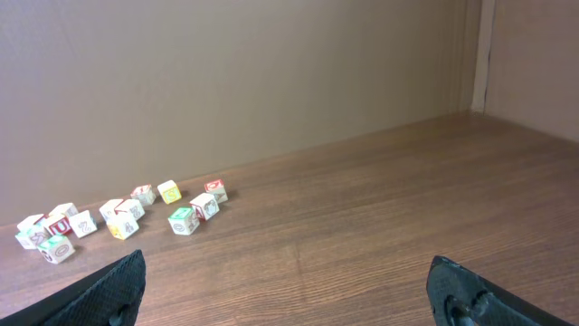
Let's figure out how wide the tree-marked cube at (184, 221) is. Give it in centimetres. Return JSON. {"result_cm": 3.7}
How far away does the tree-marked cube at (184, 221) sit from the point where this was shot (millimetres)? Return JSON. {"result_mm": 429}
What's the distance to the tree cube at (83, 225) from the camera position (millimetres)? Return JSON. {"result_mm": 490}
